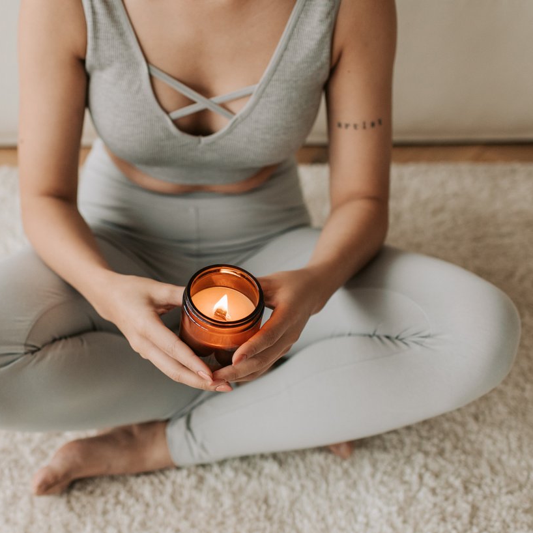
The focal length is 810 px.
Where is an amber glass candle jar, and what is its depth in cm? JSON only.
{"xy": [220, 313], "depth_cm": 68.0}
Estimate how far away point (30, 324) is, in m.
0.861
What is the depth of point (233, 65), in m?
0.860
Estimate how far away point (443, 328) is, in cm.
85.4
